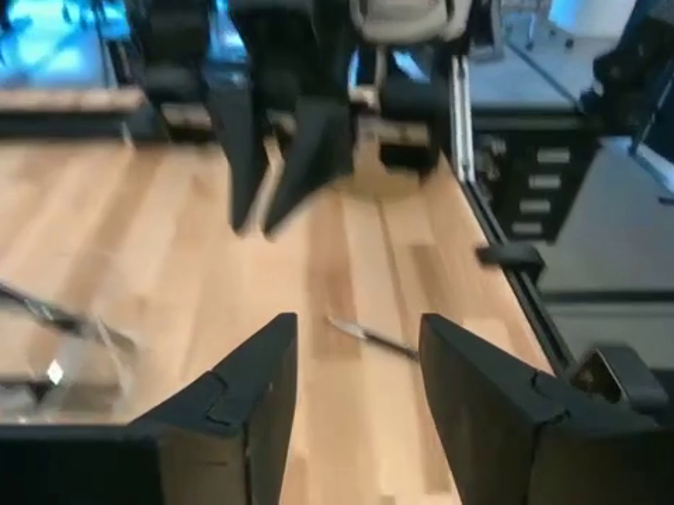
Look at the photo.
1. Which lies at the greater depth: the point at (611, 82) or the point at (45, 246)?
point at (611, 82)
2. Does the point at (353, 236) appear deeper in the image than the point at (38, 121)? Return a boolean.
false
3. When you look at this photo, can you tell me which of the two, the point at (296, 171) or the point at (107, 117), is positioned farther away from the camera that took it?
point at (107, 117)
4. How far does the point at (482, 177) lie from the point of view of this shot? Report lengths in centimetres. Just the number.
69.3
